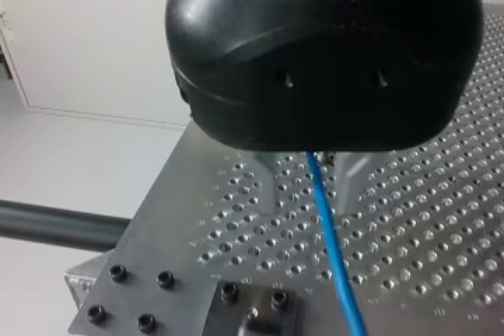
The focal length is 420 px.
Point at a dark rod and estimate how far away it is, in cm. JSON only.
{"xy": [56, 227], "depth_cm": 34.3}
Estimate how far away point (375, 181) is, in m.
0.357
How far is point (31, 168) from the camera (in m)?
1.408
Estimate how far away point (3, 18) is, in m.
1.437
